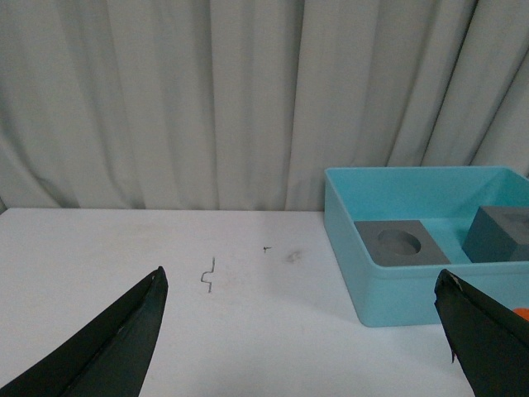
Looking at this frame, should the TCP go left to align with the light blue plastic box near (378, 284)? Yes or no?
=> no
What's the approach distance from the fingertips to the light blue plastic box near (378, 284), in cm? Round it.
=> Around 18 cm forward.
